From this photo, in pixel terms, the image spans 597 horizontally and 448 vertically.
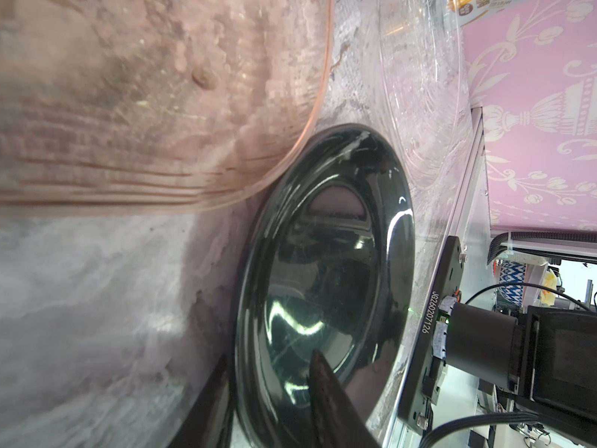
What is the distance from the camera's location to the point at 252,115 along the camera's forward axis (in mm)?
94

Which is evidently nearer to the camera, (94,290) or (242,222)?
(94,290)

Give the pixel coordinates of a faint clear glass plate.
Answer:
[421,97]

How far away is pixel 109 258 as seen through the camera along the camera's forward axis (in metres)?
0.063

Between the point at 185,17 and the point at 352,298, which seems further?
the point at 352,298

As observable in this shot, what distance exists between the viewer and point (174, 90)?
0.072 meters

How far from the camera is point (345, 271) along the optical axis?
0.137 meters

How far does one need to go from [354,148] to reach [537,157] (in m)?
0.476

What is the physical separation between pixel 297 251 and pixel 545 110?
46.7 centimetres

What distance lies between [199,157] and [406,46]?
0.188 metres

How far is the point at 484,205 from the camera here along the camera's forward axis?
0.474 m

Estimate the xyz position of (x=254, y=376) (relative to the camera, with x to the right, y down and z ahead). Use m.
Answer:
(-0.017, 0.053, 0.094)

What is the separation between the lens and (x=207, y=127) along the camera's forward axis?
0.265 feet

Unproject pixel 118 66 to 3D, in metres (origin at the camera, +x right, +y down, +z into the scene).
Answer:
(-0.047, -0.039, 0.061)

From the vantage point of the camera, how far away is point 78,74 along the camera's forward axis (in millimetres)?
55

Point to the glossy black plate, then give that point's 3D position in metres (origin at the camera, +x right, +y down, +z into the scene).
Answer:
(324, 252), at (0.012, 0.013, 0.123)

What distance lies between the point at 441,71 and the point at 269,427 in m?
0.298

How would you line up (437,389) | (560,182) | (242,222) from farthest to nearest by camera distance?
1. (560,182)
2. (437,389)
3. (242,222)

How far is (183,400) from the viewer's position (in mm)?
83
